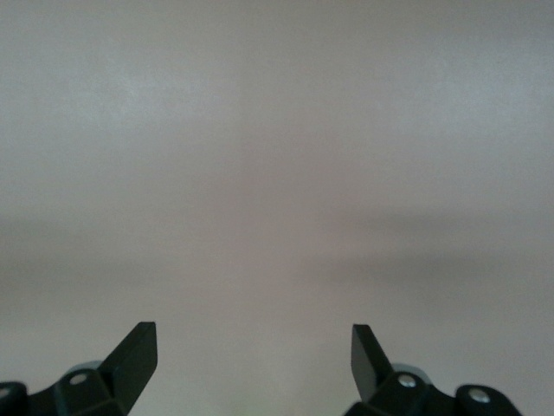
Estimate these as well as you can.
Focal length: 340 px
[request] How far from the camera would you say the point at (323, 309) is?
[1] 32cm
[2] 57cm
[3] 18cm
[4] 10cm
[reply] 2
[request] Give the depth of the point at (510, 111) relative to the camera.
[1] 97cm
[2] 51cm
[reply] 2
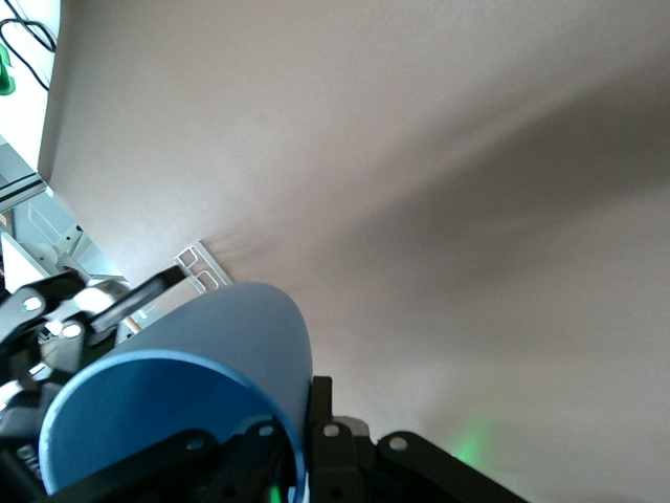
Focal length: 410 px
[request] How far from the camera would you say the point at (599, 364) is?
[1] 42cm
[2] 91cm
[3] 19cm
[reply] 1
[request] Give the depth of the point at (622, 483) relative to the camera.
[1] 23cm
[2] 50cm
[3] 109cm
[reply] 2
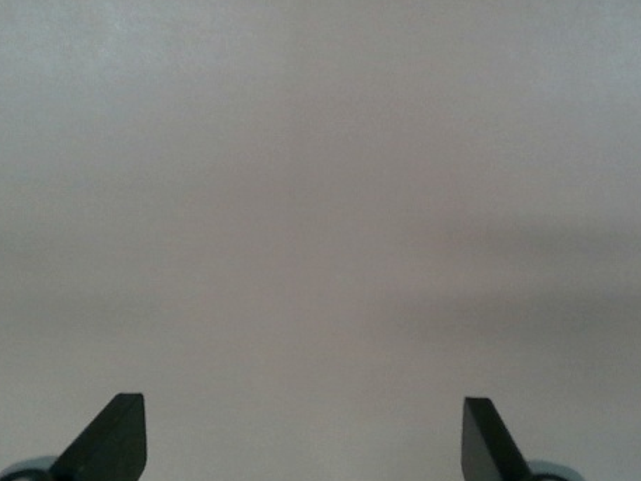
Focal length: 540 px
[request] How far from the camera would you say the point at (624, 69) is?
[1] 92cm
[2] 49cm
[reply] 2
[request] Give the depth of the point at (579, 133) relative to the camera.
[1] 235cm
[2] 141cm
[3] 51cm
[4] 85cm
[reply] 3
